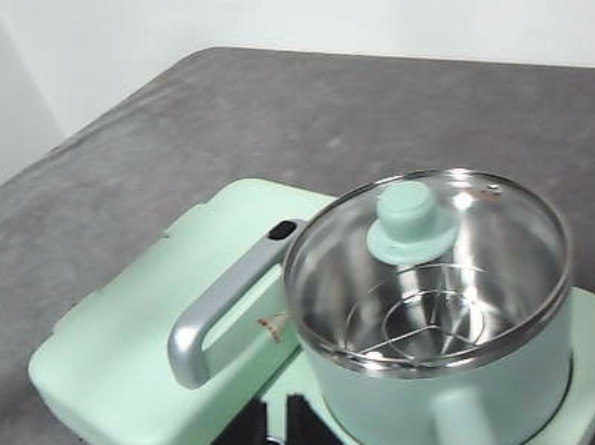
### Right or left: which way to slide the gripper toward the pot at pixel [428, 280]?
Compared with the jaws, the pot at pixel [428, 280] is off to the right.

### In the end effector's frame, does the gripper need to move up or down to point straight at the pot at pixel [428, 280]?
In gripper coordinates, the vertical direction toward the pot at pixel [428, 280] is down.

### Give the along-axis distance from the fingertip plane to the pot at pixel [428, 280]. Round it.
The axial distance from the jaws to the pot at pixel [428, 280] is 26cm.

